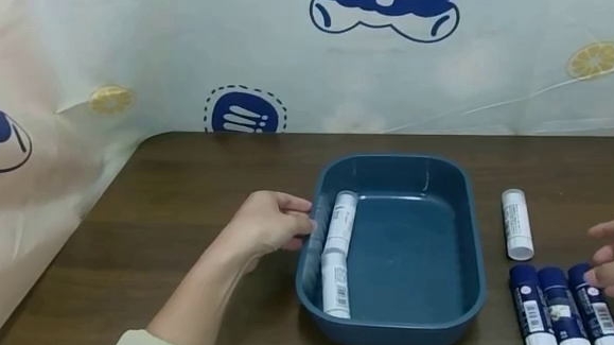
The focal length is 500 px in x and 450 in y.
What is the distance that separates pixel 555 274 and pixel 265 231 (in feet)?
0.929

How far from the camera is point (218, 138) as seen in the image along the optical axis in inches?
30.67

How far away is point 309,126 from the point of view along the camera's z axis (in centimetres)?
74.4

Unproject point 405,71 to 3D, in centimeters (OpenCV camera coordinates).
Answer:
(12.9, -14.6, 63.8)

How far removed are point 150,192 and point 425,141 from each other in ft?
1.324

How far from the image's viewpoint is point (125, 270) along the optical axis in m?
0.565

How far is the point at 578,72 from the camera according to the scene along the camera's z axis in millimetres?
596

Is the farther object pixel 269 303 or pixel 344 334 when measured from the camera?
pixel 269 303

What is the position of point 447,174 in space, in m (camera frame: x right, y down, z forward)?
(0.156, 0.002, 0.546)

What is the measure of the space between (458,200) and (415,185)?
51mm

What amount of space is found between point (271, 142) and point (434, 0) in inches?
13.23

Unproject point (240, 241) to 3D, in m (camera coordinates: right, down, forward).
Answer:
(-0.052, 0.060, 0.400)

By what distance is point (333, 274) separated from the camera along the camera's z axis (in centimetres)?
49.0

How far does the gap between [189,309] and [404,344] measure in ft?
0.628

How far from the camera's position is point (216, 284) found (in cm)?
38.6

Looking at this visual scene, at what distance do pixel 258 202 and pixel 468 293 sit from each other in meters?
0.221

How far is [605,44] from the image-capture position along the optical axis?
1.837 feet

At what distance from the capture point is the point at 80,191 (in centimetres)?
66.3

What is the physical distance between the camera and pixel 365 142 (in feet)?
2.547
